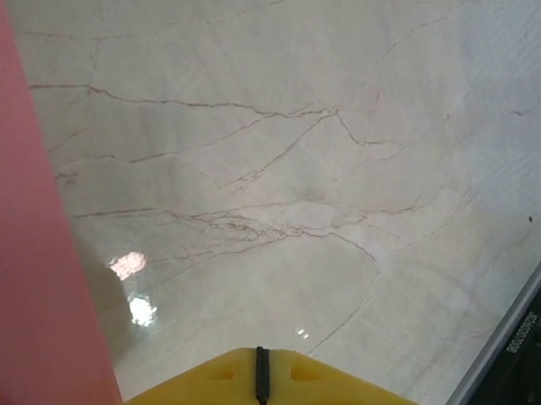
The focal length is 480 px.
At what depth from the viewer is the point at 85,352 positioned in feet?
0.301

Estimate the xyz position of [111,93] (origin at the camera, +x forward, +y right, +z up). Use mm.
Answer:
(91, -31, 21)

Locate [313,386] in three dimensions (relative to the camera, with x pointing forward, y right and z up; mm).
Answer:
(74, 7, -28)

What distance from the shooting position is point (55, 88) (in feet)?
0.274

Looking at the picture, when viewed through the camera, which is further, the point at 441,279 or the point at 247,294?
the point at 441,279

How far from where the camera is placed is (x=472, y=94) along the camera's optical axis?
217mm

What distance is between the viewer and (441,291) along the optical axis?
21.8 cm

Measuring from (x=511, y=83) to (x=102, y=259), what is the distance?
0.775ft

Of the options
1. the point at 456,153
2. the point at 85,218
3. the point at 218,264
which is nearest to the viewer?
the point at 85,218

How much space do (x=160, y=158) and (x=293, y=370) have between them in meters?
0.051

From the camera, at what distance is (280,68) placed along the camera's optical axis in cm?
12.4

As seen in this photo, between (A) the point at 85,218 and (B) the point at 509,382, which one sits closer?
(A) the point at 85,218

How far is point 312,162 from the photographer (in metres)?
0.139

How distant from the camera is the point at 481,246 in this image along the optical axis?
0.816ft

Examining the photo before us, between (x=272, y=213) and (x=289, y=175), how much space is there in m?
0.012

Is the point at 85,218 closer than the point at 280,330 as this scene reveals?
Yes

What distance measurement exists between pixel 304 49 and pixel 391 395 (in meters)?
0.092

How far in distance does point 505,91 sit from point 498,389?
0.163 m

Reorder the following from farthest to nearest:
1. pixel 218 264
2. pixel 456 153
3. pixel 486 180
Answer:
pixel 486 180 > pixel 456 153 > pixel 218 264

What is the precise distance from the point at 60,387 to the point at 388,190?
123 mm

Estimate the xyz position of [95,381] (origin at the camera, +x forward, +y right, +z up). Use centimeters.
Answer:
(9.4, -3.5, -3.5)

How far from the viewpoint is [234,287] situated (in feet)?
0.401

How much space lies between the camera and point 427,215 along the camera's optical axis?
197 mm
